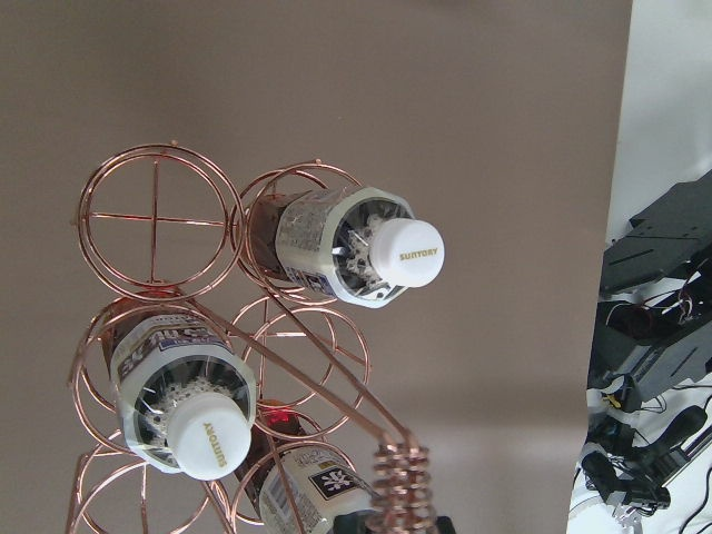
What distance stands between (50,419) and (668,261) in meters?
0.669

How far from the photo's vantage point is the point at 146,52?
1.574ft

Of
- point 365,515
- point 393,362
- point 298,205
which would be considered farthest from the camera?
point 393,362

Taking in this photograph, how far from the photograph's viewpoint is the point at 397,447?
250 mm

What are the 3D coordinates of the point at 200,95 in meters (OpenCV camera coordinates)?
(-0.149, -0.167, 0.495)

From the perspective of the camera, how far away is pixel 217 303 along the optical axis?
1.697ft

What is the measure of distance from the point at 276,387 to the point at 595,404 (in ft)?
1.571

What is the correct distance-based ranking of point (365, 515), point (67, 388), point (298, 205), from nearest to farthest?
point (365, 515) → point (298, 205) → point (67, 388)

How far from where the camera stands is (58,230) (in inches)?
18.74

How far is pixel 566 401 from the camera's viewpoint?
0.623 meters

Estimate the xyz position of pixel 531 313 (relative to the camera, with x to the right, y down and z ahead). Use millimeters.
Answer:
(203, 50, 602)

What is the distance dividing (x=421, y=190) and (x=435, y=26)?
0.172 metres

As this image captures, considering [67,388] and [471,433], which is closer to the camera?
[67,388]

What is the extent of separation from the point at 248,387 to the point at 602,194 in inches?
19.71

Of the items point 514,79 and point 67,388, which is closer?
point 67,388

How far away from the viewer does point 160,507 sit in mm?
522

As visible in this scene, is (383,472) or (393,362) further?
(393,362)

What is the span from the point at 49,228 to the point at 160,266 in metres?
0.102

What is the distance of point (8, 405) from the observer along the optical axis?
47.9cm

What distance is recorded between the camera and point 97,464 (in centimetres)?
50.3

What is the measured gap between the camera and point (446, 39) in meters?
0.549

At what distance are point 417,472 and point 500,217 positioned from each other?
389 millimetres

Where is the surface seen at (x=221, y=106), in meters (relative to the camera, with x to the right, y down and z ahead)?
(-0.130, -0.158, 0.500)
